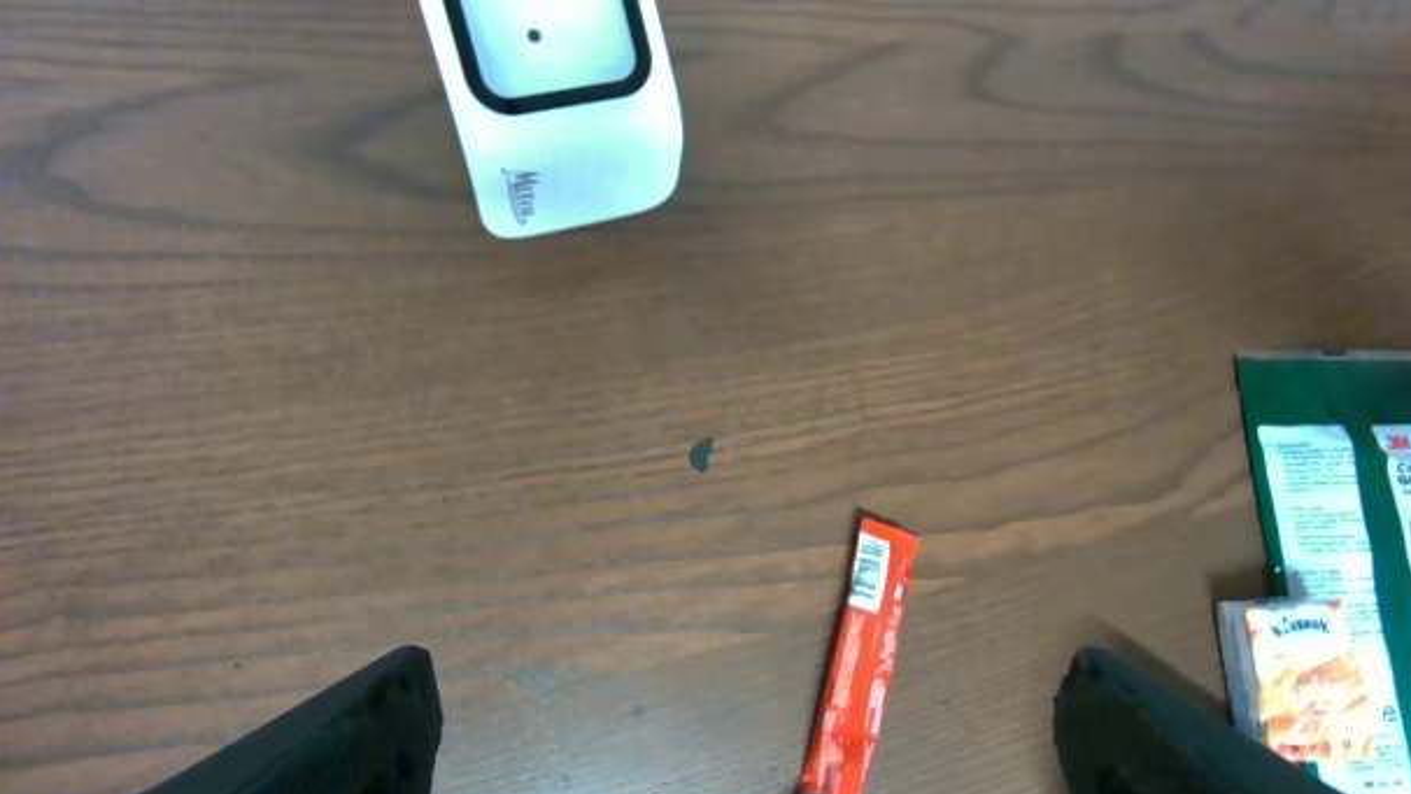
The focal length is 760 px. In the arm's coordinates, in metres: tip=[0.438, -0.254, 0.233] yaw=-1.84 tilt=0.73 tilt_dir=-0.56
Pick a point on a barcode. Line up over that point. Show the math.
Barcode: pixel (871, 550)
Where the gripper would land: (598, 629)
Error right in the picture ≈ 0.119 m
Error up in the picture ≈ 0.036 m
Picture right, in the arm's axes = (cos(yaw), sin(yaw)) = (cos(-1.84), sin(-1.84)) = (-0.266, -0.964)
Picture up, in the arm's axes = (-sin(yaw), cos(yaw)) = (0.964, -0.266)
Move = error right × picture right + error up × picture up = 0.119 × (-0.266, -0.964) + 0.036 × (0.964, -0.266) = (0.003, -0.124) m
Target = tip + move = (0.438, -0.254) + (0.003, -0.124) = (0.441, -0.378) m
Length of the move = √(0.003² + (-0.124)²) = 0.124 m
Lined up before moving (within 0.02 m)? 0.124 ≥ 0.02, so no
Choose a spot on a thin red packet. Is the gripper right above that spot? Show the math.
Thin red packet: pixel (862, 667)
Where the gripper would land: (598, 629)
Error right in the picture ≈ 0.114 m
Error up in the picture ≈ -0.015 m
Picture right, in the arm's axes = (cos(yaw), sin(yaw)) = (cos(-1.84), sin(-1.84)) = (-0.266, -0.964)
Picture up, in the arm's axes = (-sin(yaw), cos(yaw)) = (0.964, -0.266)
Move = error right × picture right + error up × picture up = 0.114 × (-0.266, -0.964) + (-0.015) × (0.964, -0.266) = (-0.045, -0.106) m
Target = tip + move = (0.438, -0.254) + (-0.045, -0.106) = (0.393, -0.360) m
Length of the move = √((-0.045)² + (-0.106)²) = 0.115 m
Lined up (within 0.02 m)? 0.115 ≥ 0.02, so no
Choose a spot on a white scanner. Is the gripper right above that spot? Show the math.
White scanner: pixel (557, 68)
Where the gripper would land: (598, 629)
Error right in the picture ≈ -0.034 m
Error up in the picture ≈ 0.211 m
Picture right, in the arm's axes = (cos(yaw), sin(yaw)) = (cos(-1.84), sin(-1.84)) = (-0.266, -0.964)
Picture up, in the arm's axes = (-sin(yaw), cos(yaw)) = (0.964, -0.266)
Move = error right × picture right + error up × picture up = -0.034 × (-0.266, -0.964) + 0.211 × (0.964, -0.266) = (0.212, -0.023) m
Target = tip + move = (0.438, -0.254) + (0.212, -0.023) = (0.650, -0.277) m
Length of the move = √(0.212² + (-0.023)²) = 0.213 m
Lined up (within 0.02 m)? 0.213 ≥ 0.02, so no
